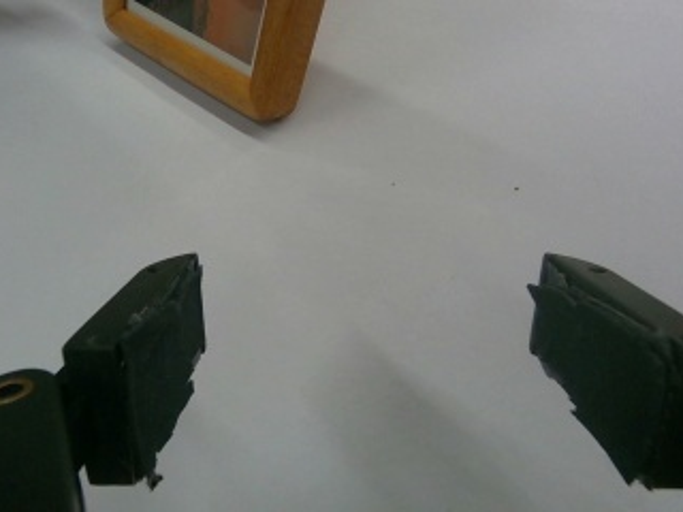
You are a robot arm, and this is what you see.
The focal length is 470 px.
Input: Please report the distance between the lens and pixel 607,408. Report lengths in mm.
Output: ~77 millimeters
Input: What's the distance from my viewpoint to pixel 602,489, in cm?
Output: ~12.5 centimeters
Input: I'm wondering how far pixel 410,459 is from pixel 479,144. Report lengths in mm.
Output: ~135 millimeters
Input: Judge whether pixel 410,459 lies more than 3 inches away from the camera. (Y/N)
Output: Y
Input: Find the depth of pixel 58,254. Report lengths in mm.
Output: ~163 millimeters
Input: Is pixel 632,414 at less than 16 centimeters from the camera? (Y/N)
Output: Y
